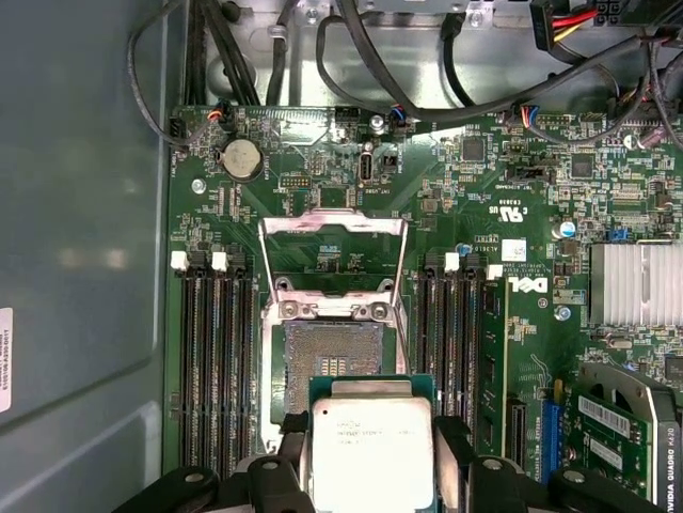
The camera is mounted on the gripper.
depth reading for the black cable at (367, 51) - 16.8 cm
